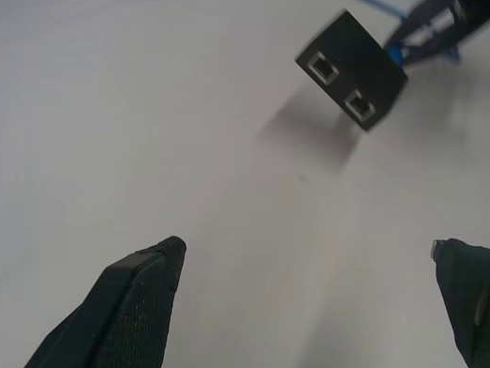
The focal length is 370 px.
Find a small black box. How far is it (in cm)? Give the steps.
Location: (345, 59)
Opposite edges: (319, 34), (391, 106)
Apparent size = √((391 − 319)² + (106 − 34)²) = 102 px
Physical size ≈ 6.0 cm
Depth = focal length × physical size ÷ apparent size = 370 × 6.0 ÷ 102 = 21.8 cm
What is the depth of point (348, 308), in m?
0.18
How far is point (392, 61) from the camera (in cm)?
22.2
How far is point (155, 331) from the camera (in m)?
0.08
